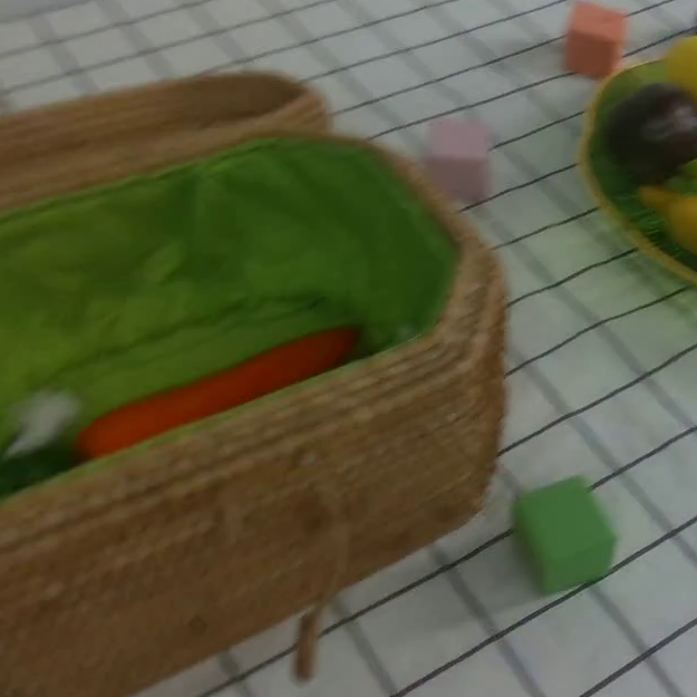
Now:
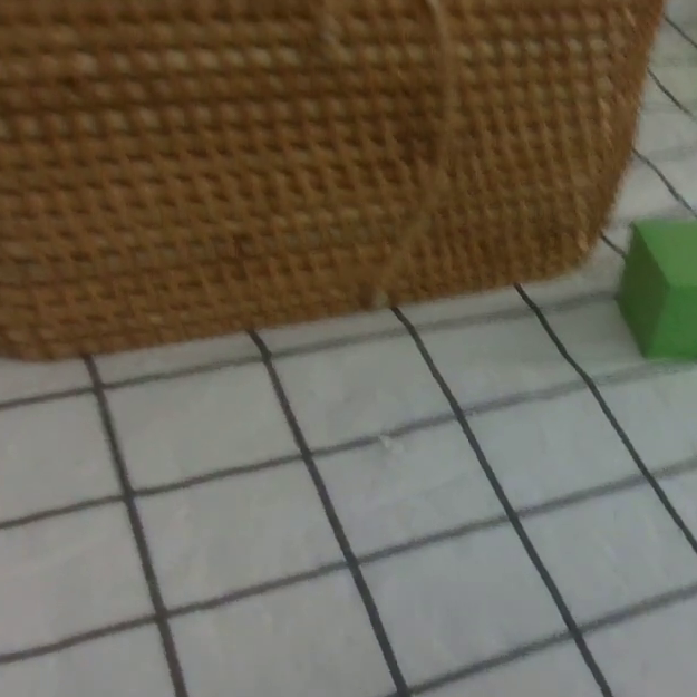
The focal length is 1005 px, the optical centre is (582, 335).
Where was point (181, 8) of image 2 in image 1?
[117, 536]
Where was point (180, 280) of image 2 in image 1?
[156, 655]
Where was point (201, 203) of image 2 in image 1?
[159, 616]
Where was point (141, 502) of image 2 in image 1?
out of view
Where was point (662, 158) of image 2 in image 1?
[540, 357]
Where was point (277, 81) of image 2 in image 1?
[199, 541]
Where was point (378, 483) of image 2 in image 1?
out of view
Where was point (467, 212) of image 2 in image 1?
[373, 534]
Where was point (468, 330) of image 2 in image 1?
[394, 610]
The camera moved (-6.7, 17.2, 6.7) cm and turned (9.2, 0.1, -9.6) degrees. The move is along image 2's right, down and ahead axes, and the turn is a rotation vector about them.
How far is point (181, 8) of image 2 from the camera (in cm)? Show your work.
In image 1: (117, 536)
Lens distortion: small
With the camera's turn undone = (117, 536) rotated by (-9.2, -0.1, 9.6) degrees = (54, 624)
Shift in y = 624 - 8 = 616 px
Pixels from centre = 624 - 335 = 289 px
Depth = (focal length · move down - pixels from centre · move ahead) / shift = (1005 · 17.2 - 289 · 6.7) / 616 = (17286 - 1936.3) / 616 = 15349.7 / 616 = 24.9 cm
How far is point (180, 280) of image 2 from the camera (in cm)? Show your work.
In image 1: (156, 655)
Lens distortion: small
With the camera's turn undone = (156, 655) rotated by (-9.2, -0.1, 9.6) degrees = (63, 760)
Shift in y = 760 - 280 = 480 px
Pixels from centre = 760 - 335 = 425 px
Depth = (focal length · move down - pixels from centre · move ahead) / shift = (1005 · 17.2 - 425 · 6.7) / 480 = (17286 - 2847.5) / 480 = 14438.5 / 480 = 30.1 cm
